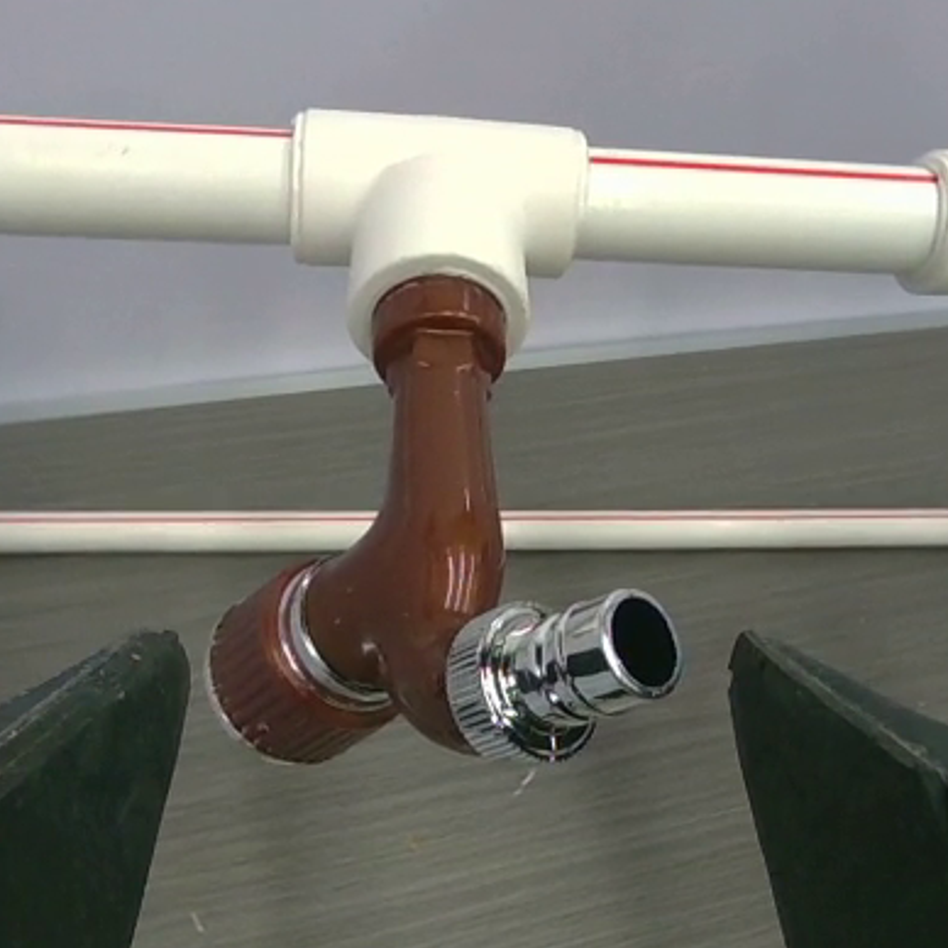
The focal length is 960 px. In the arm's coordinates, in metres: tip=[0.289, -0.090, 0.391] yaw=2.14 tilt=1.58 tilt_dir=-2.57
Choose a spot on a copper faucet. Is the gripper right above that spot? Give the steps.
Copper faucet: pixel (365, 638)
Going straight down, the gripper lands at: (457, 653)
Offset right in the image ≈ -0.014 m
Offset up in the image ≈ 0.009 m
Image right, in the arm's axes = (cos(yaw), sin(yaw)) = (cos(2.14), sin(2.14)) = (-0.539, 0.842)
Image up, in the arm's axes = (-sin(yaw), cos(yaw)) = (-0.842, -0.539)
Move = offset right · image right + offset up · image up = -0.014 · (-0.539, 0.842) + 0.009 · (-0.842, -0.539) = (0.000, -0.017) m
New position = tip + move = (0.289, -0.090) + (0.000, -0.017) = (0.289, -0.107) m
Distance to move = √(0.000² + (-0.017)²) = 0.017 m
Lined up (within 0.02 m)? 0.017 < 0.02, so yes
